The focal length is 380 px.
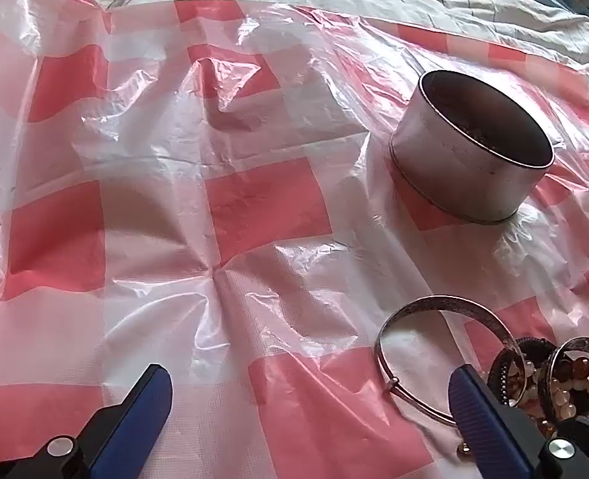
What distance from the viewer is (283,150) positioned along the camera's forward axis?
0.205 m

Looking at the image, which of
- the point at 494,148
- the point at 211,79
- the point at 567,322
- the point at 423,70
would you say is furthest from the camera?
the point at 423,70

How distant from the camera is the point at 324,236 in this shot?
17.7 centimetres

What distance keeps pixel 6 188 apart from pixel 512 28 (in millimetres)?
711

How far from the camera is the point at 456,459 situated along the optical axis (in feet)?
0.380

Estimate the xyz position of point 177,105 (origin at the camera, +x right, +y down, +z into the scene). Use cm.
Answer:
(-6.7, -7.8, 20.1)

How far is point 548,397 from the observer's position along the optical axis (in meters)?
0.129

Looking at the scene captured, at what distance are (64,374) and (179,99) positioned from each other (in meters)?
0.161

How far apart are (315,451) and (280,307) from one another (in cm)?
6.3

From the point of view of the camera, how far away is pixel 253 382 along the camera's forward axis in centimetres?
12.4

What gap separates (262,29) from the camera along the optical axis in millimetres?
270

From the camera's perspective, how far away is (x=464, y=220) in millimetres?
207

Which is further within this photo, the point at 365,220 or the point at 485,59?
the point at 485,59

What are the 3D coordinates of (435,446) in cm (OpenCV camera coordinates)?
(5.3, 7.7, 11.9)

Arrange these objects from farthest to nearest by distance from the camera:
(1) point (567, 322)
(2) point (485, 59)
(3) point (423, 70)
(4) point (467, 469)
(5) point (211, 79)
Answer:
(2) point (485, 59) > (3) point (423, 70) > (5) point (211, 79) > (1) point (567, 322) > (4) point (467, 469)

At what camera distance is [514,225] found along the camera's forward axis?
0.700 feet

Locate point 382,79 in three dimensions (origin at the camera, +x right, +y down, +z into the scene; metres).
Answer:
(0.069, -0.129, 0.278)

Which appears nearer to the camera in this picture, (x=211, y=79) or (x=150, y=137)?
(x=150, y=137)

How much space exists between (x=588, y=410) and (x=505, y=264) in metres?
0.096

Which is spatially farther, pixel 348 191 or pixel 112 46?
pixel 112 46

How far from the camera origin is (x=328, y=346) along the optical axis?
0.144m

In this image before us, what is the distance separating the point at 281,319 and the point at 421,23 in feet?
1.339

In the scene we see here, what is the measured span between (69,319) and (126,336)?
0.027 meters
